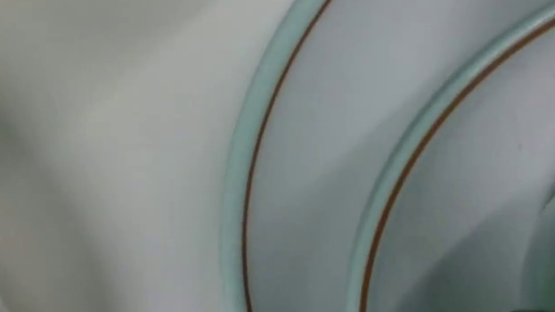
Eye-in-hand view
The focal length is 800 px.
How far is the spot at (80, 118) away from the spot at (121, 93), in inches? About 0.4 inches.
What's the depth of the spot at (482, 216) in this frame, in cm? About 17.4 centimeters.
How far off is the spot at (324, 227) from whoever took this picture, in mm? About 170 millimeters.
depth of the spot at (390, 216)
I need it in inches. About 6.7 inches.
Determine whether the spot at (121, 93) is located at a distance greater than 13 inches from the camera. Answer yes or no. No.
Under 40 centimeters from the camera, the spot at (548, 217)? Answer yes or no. Yes.
